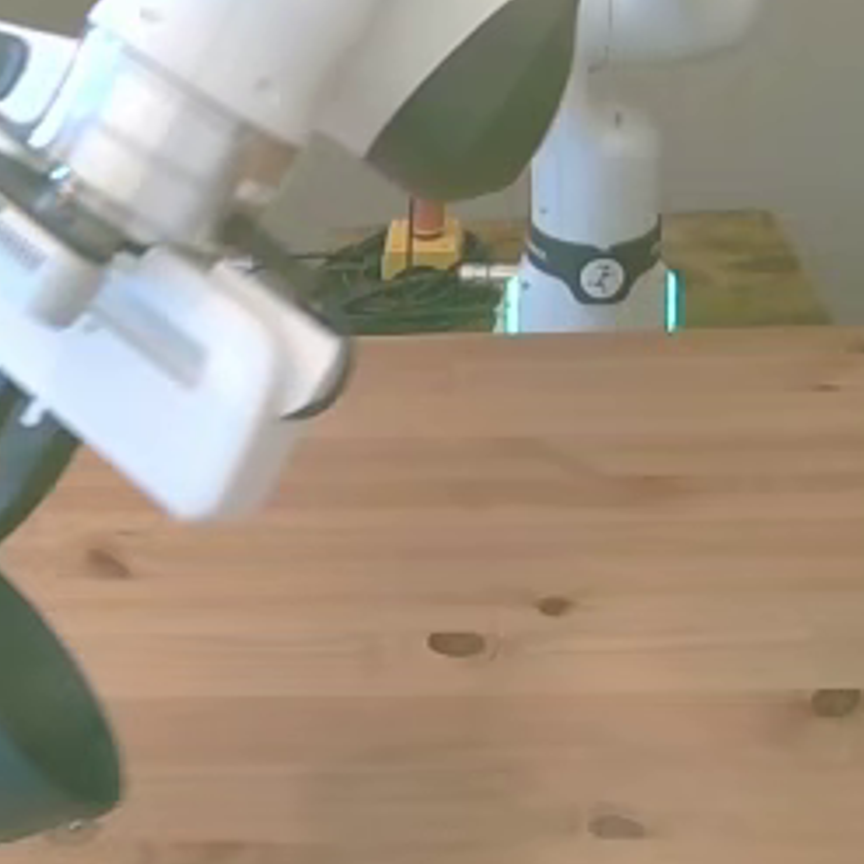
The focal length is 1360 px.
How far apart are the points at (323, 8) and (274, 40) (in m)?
0.019
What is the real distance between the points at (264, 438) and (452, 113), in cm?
15.5
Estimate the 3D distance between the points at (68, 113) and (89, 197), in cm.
2.9
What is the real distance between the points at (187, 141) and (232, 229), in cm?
3.8
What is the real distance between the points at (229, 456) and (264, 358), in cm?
3.5
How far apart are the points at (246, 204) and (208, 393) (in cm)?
6.9
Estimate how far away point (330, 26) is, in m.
0.449
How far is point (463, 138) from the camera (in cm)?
53.2
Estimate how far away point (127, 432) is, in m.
0.474
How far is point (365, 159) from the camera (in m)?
0.560
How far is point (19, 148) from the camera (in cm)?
48.7
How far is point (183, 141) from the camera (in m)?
0.449
